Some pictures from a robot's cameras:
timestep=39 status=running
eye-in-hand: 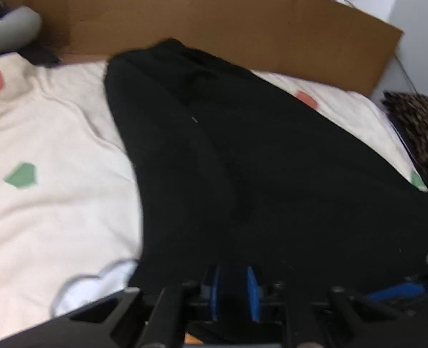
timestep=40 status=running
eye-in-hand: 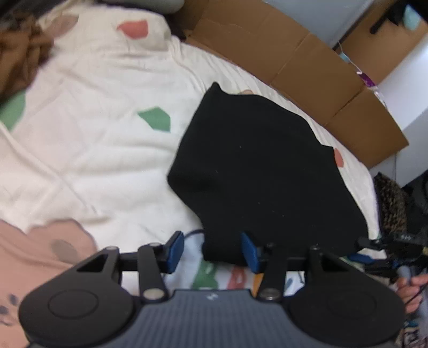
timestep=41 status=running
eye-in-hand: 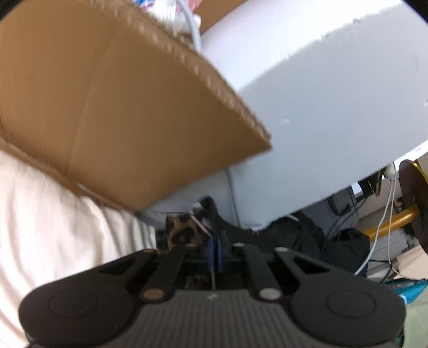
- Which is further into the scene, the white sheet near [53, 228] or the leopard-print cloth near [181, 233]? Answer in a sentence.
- Comparing the leopard-print cloth near [181, 233] and the white sheet near [53, 228], the more distant object is the leopard-print cloth.
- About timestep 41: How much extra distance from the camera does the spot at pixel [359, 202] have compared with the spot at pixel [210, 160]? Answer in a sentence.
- The spot at pixel [359, 202] is more remote from the camera than the spot at pixel [210, 160] by 44.3 cm.
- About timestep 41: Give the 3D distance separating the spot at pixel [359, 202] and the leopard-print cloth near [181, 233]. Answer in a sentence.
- The leopard-print cloth near [181, 233] lies at a distance from the spot at pixel [359, 202] of about 69.1 cm.
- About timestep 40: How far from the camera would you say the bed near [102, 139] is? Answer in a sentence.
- From the lens, the bed near [102, 139] is about 19.3 cm away.
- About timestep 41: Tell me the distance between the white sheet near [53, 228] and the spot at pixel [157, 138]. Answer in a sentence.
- The vector from the white sheet near [53, 228] to the spot at pixel [157, 138] has a length of 14.5 cm.
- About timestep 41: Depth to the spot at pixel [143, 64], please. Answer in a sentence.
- Seen from the camera, the spot at pixel [143, 64] lies at a depth of 8.1 cm.
